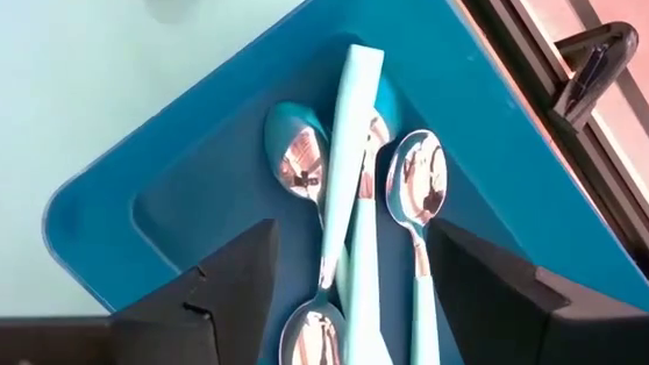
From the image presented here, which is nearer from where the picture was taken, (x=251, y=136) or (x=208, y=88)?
(x=208, y=88)

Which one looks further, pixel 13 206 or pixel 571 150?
pixel 571 150

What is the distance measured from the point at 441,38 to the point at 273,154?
0.101 m

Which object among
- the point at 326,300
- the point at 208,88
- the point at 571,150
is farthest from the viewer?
the point at 571,150

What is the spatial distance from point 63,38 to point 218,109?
0.279ft

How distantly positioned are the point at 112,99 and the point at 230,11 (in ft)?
0.260

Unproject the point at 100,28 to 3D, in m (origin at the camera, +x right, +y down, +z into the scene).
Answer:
(-0.116, -0.080, 0.194)

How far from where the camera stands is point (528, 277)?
72 mm

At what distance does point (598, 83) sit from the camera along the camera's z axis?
0.223 m

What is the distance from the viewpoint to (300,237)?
215 millimetres

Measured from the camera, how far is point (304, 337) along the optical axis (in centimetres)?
19.5

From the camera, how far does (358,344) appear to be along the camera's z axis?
0.193 metres

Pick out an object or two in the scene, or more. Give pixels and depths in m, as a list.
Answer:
- blue tray [485, 142]: 0.208 m

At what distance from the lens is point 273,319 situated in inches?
8.33

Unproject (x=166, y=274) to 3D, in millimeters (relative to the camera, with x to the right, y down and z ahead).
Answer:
(-82, 48, 199)

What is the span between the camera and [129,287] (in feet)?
0.510

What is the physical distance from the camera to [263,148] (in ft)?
0.688

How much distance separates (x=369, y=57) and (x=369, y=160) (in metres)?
0.052
